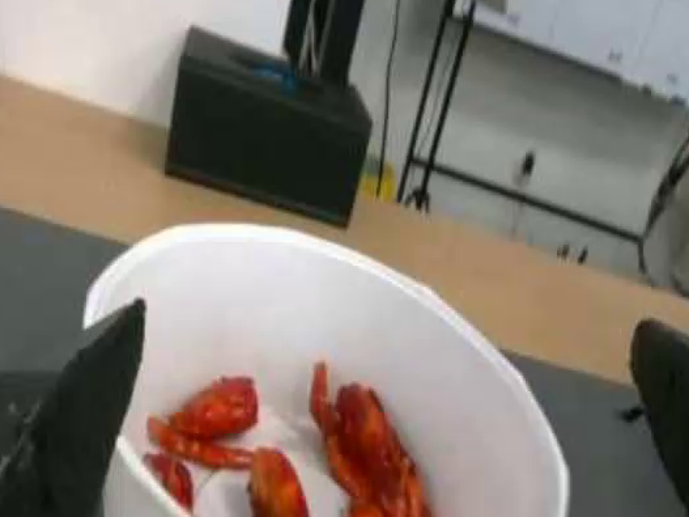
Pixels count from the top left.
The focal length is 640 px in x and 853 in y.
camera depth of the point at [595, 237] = 350.3 cm.
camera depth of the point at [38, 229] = 51.3 cm.
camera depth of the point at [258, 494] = 31.7 cm.
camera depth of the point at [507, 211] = 340.5 cm.
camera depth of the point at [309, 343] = 40.6 cm.
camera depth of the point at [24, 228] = 50.9 cm.
